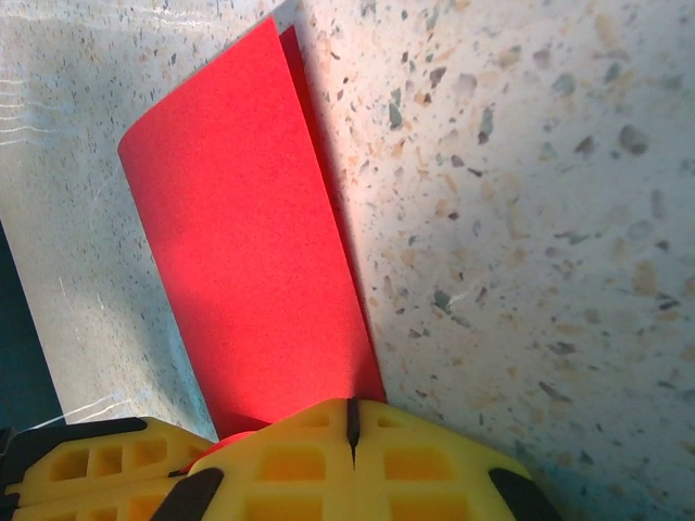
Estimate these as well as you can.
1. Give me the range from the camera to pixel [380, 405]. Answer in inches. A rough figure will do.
3
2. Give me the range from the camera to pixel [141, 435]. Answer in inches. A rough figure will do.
6
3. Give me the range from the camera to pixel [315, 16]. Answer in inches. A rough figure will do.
3
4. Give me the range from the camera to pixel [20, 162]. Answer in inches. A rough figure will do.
14
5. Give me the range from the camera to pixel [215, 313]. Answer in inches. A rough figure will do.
5
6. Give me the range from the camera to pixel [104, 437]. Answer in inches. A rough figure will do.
6
